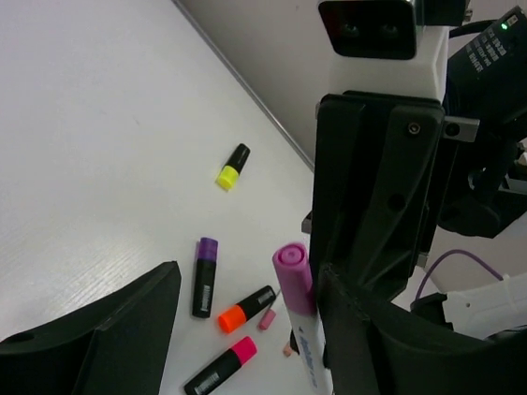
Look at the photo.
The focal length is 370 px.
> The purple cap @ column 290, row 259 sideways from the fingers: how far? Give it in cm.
Right: 1.7 cm
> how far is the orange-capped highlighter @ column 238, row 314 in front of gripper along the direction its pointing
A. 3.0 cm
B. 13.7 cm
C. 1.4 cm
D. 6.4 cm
B
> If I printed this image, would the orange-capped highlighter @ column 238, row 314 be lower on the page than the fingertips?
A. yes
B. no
A
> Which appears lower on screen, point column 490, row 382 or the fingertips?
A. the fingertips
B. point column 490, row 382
B
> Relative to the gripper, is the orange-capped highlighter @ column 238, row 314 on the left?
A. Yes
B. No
A
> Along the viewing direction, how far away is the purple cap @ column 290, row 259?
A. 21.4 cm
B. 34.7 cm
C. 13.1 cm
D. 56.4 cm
C
